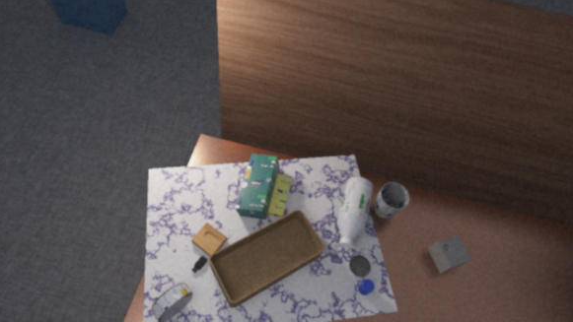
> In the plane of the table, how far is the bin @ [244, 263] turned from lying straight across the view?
31°.
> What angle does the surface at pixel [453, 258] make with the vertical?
89°.
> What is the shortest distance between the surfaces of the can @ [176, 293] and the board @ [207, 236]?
3.4 inches.
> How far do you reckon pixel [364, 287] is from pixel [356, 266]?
2.6 inches.
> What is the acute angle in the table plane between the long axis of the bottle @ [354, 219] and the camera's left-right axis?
72°.
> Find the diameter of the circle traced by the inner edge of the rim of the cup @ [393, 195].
2.7 inches.
